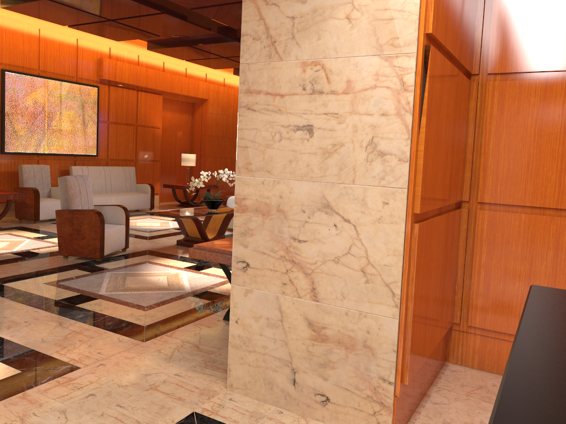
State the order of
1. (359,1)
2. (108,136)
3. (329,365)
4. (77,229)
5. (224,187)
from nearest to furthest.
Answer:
(359,1), (329,365), (77,229), (108,136), (224,187)

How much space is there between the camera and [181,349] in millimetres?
3275

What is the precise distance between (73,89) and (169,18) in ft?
11.1

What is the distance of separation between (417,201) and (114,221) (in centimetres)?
488

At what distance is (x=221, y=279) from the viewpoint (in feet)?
16.8

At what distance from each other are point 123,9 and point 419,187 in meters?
6.09

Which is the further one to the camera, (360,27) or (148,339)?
(148,339)

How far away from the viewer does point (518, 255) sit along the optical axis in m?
2.98

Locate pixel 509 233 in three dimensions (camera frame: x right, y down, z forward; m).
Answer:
(1.39, 0.25, 3.01)

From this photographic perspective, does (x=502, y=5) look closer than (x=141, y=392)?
No

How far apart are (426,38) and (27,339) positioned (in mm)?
3113

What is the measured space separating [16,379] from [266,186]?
1785mm

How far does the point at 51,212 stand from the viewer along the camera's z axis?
331 inches

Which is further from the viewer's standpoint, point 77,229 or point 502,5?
point 77,229

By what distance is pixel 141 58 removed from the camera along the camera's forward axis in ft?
36.4

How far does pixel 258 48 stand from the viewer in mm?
2543

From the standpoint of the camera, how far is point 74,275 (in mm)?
5030

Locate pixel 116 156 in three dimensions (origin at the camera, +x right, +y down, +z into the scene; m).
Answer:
(-3.63, -0.78, 10.68)

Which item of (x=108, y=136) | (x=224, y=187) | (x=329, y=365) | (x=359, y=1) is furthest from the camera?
(x=224, y=187)

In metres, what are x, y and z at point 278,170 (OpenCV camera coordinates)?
(-0.02, -0.11, 2.51)

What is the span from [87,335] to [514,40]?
134 inches

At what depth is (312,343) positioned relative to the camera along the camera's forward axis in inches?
96.7

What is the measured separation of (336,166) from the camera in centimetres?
235
